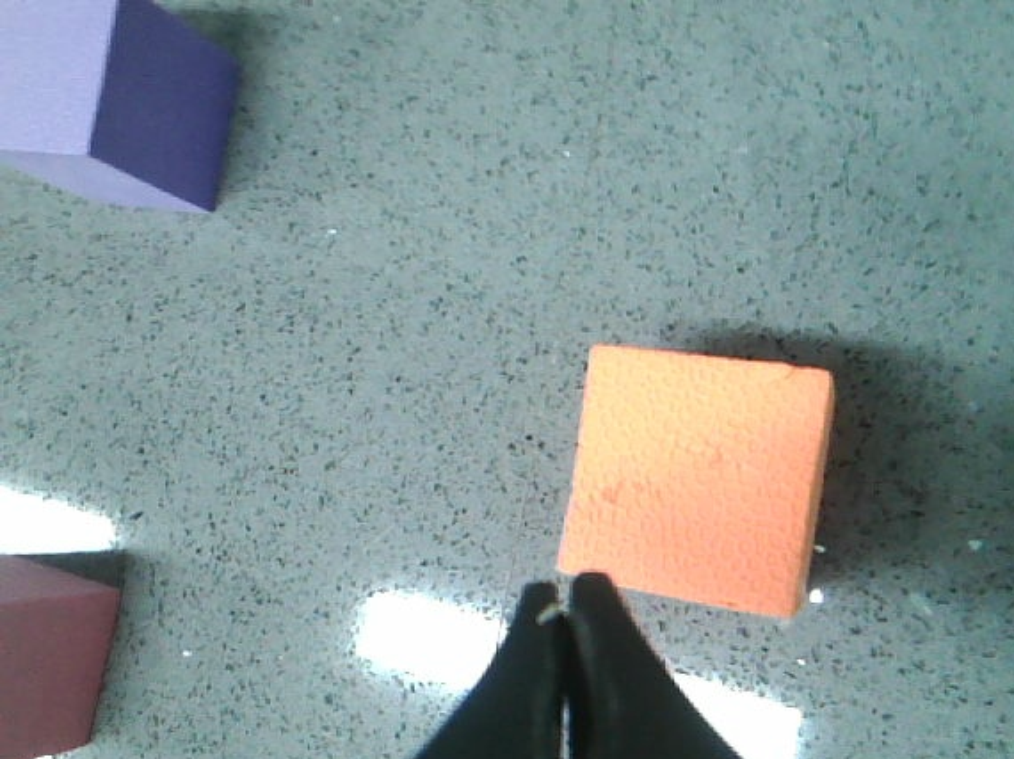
For a two-finger grasp, how wide is the orange cube at [701, 448]?
A. 6 centimetres
B. 4 centimetres
C. 9 centimetres

A. 6 centimetres

which is deeper the orange cube at [701, 448] or the purple cube at [116, 96]
A. the purple cube
B. the orange cube

A. the purple cube

